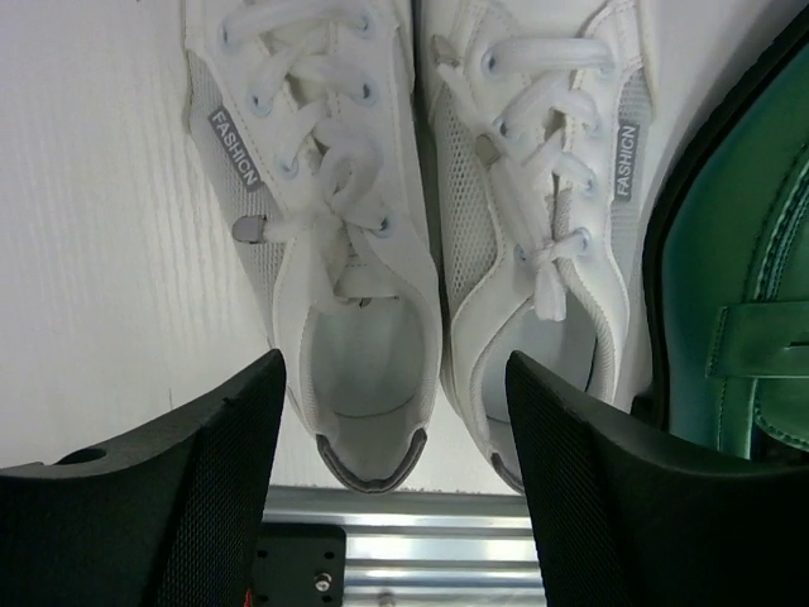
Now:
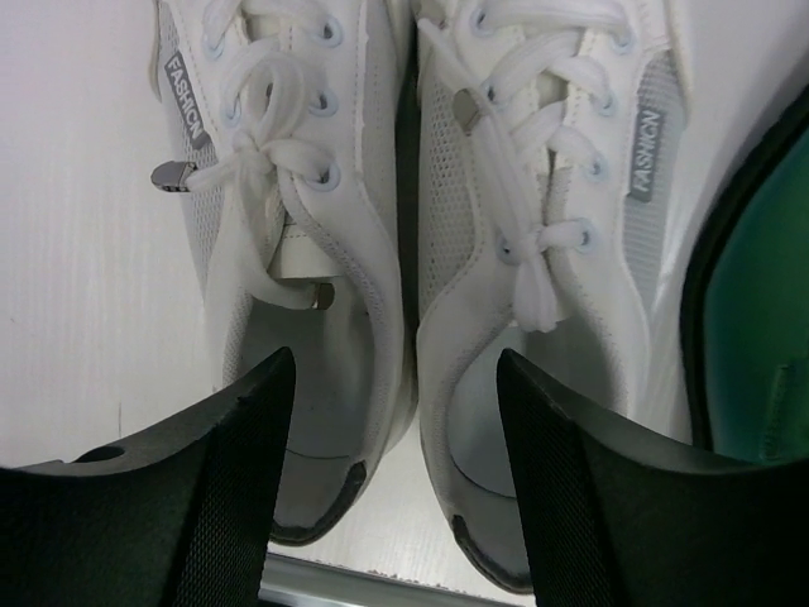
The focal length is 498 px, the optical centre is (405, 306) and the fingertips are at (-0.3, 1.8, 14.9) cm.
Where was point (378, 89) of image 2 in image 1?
[406, 128]
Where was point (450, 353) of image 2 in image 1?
[481, 340]
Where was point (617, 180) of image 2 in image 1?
[605, 190]
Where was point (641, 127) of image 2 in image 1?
[621, 140]
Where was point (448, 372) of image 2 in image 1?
[479, 354]
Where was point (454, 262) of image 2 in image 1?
[479, 266]
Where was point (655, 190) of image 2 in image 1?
[632, 190]
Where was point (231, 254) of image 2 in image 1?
[302, 284]
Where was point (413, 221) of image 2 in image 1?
[434, 219]
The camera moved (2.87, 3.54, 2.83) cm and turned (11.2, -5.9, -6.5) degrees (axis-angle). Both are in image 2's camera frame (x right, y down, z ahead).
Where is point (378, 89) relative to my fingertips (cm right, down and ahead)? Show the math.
Same point in image 1: (406, 128)
Lens distortion: small
Corrected for the turn = (406, 128) rotated by (-11.2, 5.9, 6.5) degrees = (470, 235)
Parallax in y = 235 - 89 = 146 px
Pixels from centre = 235 - 306 = -71 px
Depth = (focal length · move down - pixels from centre · move ahead) / parallax = (498 · 3.54 - (-71) · 2.83) / 146 = (1762.92 - (-200.93)) / 146 = 1963.85 / 146 = 13.5 cm
Right of the camera = (x - centre x) · depth / focal length = (378 - 405) · 13.5 / 498 = -0.7 cm
Down from the camera = (y - centre y) · depth / focal length = (89 - 306) · 13.5 / 498 = -5.9 cm
From the fingertips = (right, down, depth) - fingertips = (-0.7, -5.9, 13.5) - (-0.3, 1.8, 14.9) = (-0.4, -7.7, -1.4) cm
Between the fingers? no
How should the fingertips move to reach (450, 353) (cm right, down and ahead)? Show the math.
Same point in image 1: (481, 340)
Lens distortion: small
Corrected for the turn = (481, 340) rotated by (-11.2, 5.9, 6.5) degrees = (528, 454)
Parallax in y = 454 - 353 = 101 px
Pixels from centre = 454 - 306 = 148 px
Depth = (focal length · move down - pixels from centre · move ahead) / parallax = (498 · 3.54 - 148 · 2.83) / 101 = (1762.92 - 418.84) / 101 = 1344.08 / 101 = 13.3 cm
Right of the camera = (x - centre x) · depth / focal length = (450 - 405) · 13.3 / 498 = 1.2 cm
Down from the camera = (y - centre y) · depth / focal length = (353 - 306) · 13.3 / 498 = 1.3 cm
From the fingertips = (right, down, depth) - fingertips = (1.2, 1.3, 13.3) - (-0.3, 1.8, 14.9) = (1.5, -0.5, -1.6) cm
Between the fingers? maybe
